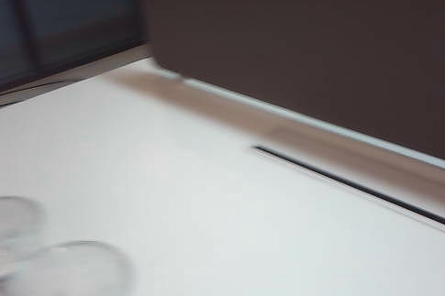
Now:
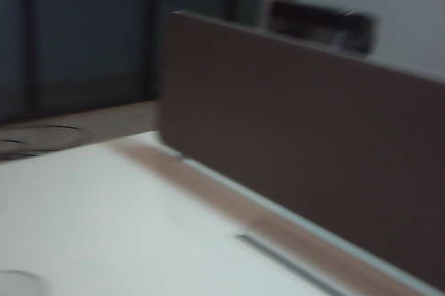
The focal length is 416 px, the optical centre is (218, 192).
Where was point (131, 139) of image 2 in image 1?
[126, 69]
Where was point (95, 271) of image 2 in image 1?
[105, 199]
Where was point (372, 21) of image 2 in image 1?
out of view
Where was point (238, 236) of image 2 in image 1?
[252, 149]
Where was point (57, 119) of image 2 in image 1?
[63, 74]
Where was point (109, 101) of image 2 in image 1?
[112, 47]
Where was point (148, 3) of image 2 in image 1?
out of view
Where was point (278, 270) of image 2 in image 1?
[297, 175]
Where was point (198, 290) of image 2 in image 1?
[213, 204]
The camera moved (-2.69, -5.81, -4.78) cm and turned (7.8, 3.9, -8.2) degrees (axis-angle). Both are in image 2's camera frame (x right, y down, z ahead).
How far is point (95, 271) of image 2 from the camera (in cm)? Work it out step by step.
Match in image 1: (105, 199)
Lens distortion: small
Without the rotation = (105, 199) rotated by (-7.8, -3.9, 8.2) degrees = (69, 238)
Disparity in y = 238 − 271 = -33 px
Pixels from centre = 238 − 192 = 46 px
Depth = (focal length × move down − pixels from centre × move ahead) ÷ disparity = (416 × (-5.81) − 46 × (-4.78)) ÷ (-33) = (-2416.96 − (-219.88)) ÷ (-33) = -2197.08 ÷ (-33) = 66.6 cm
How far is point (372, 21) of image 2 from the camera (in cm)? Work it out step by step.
Match in image 1: out of view, so can't triangulate
Depth by eye ≈ 121.2 cm
